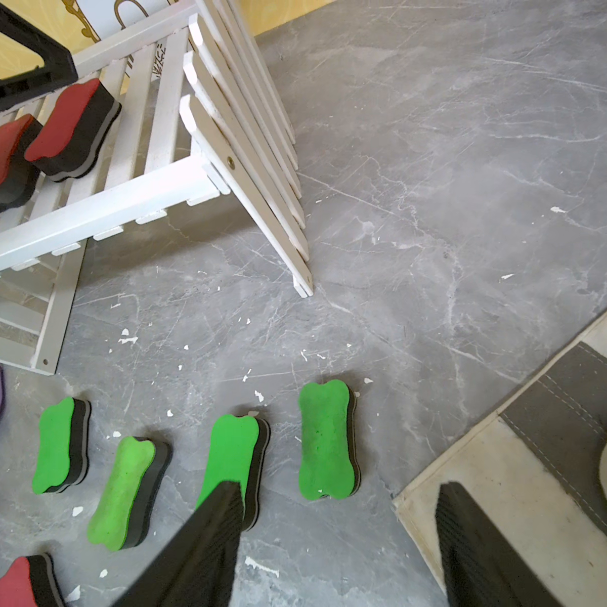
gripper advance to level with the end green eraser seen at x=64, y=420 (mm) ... 163
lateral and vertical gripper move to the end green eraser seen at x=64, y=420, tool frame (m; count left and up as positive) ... 0.240, -0.132
